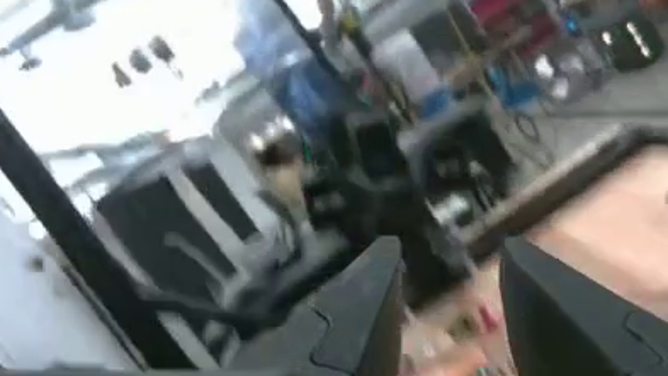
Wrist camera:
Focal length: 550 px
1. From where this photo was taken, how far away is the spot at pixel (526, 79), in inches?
That's 181.0 inches.
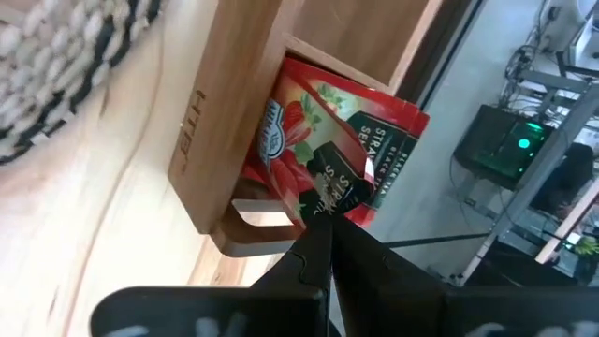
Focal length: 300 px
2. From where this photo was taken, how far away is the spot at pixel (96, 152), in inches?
That's 5.0 inches.
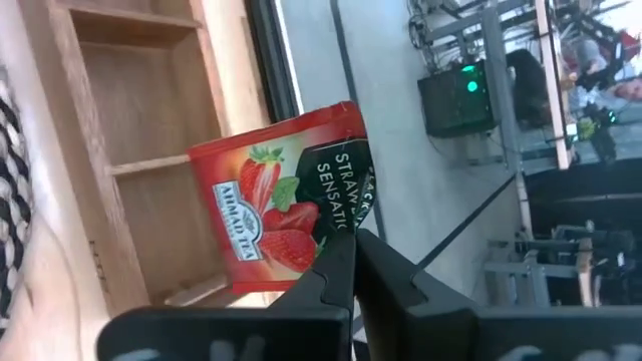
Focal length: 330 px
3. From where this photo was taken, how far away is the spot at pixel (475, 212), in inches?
That's 116.4 inches.
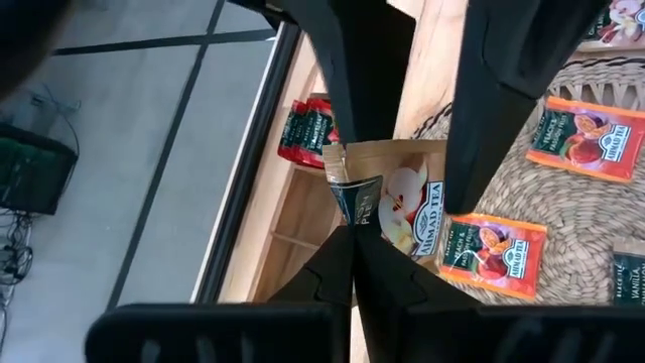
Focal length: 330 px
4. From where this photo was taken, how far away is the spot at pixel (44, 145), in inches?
That's 81.7 inches.
